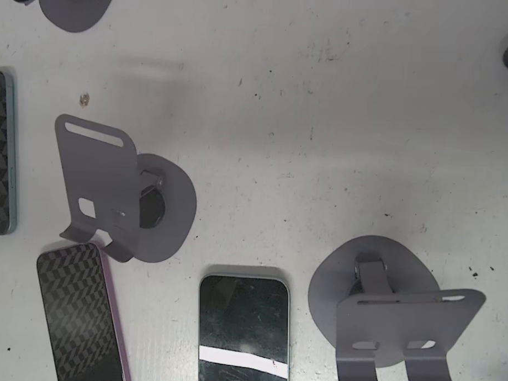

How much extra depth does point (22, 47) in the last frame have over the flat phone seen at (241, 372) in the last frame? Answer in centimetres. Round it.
5 cm
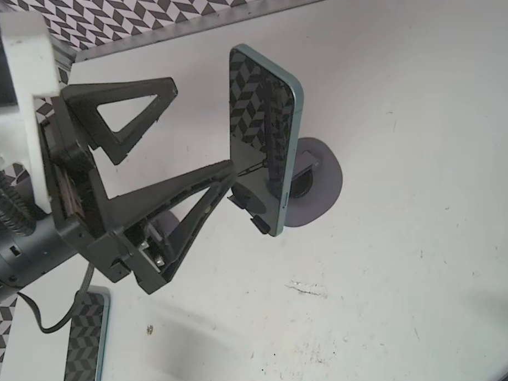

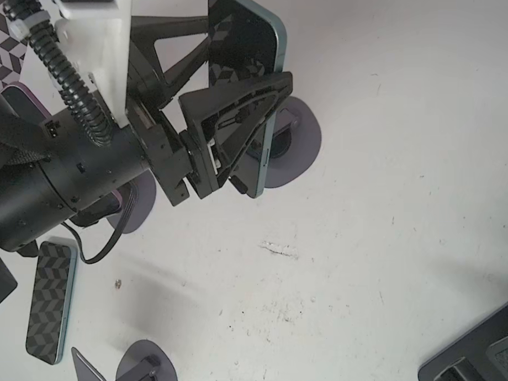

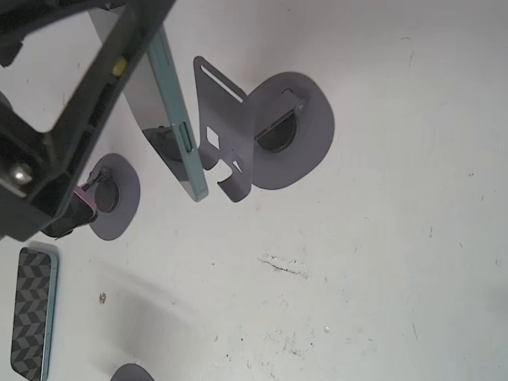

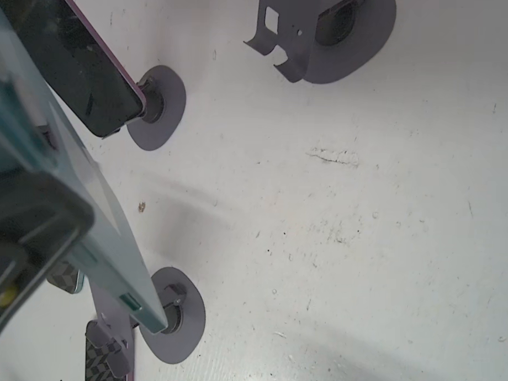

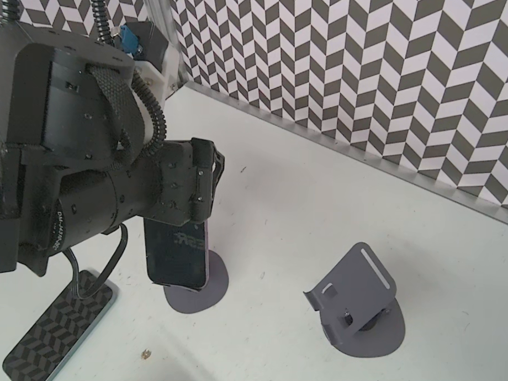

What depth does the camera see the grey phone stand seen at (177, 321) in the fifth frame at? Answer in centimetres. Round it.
34 cm
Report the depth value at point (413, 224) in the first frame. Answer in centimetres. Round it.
29 cm
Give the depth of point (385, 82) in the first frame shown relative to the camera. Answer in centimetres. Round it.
29 cm
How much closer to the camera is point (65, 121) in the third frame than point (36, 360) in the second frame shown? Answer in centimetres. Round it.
30 cm
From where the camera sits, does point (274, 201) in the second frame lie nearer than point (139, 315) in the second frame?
yes
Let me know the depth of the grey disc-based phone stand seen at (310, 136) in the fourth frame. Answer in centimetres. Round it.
30 cm
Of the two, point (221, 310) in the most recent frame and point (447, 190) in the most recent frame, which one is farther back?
point (447, 190) in the most recent frame
